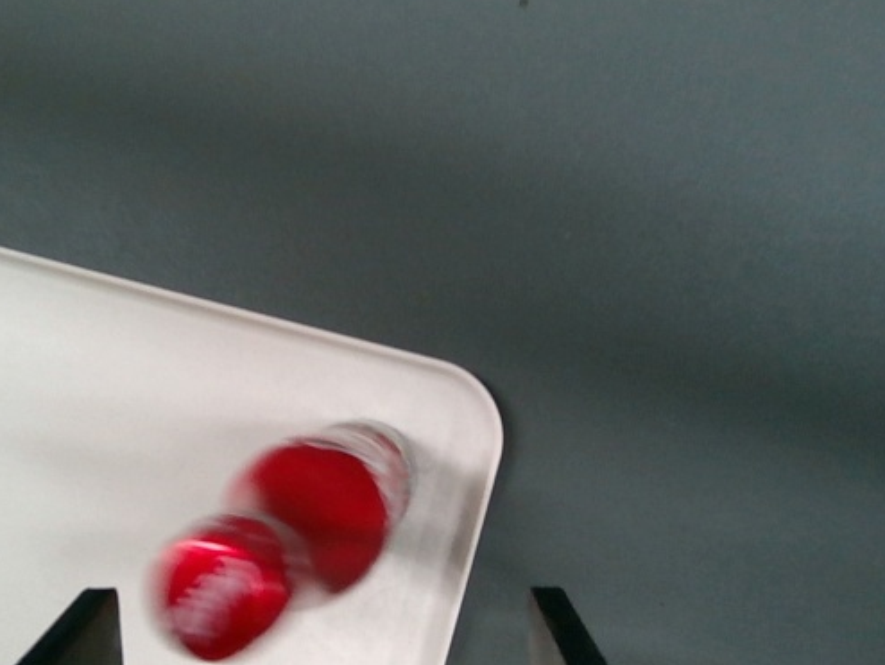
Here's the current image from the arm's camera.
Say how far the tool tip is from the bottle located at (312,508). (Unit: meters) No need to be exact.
0.06 meters
